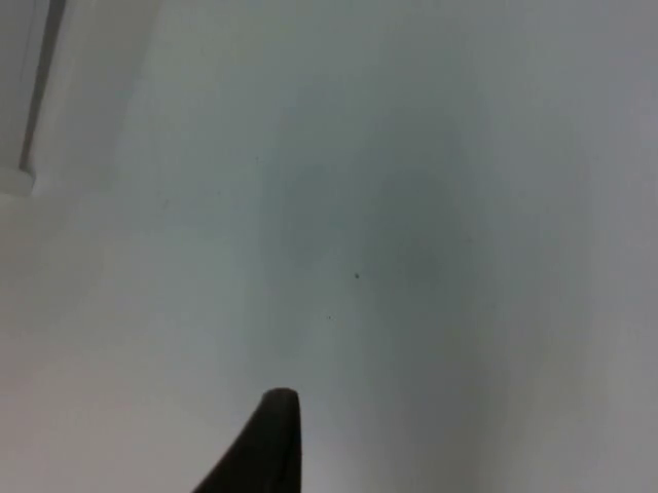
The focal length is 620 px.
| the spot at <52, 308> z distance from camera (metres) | 0.342 |
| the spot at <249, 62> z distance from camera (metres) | 0.368 |
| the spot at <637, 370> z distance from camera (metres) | 0.332 |
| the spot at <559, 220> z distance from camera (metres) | 0.348 |
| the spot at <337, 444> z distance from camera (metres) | 0.327 |
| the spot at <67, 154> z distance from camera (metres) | 0.359 |
